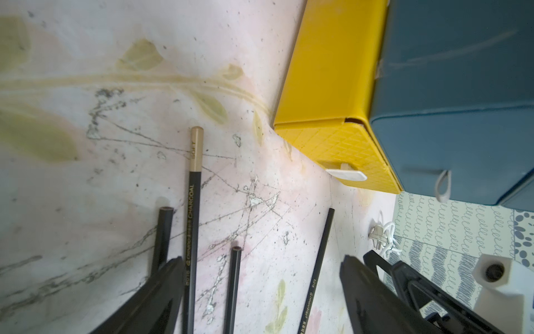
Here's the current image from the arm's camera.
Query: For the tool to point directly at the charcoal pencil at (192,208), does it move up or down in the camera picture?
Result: Up.
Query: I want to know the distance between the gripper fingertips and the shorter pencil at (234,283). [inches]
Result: 2.4 inches.
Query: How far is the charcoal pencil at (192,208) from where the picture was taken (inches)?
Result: 4.4 inches.
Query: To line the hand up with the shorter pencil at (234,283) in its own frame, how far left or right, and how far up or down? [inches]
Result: Left 0.8 inches and down 2.1 inches.
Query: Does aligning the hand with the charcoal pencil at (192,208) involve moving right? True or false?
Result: False.
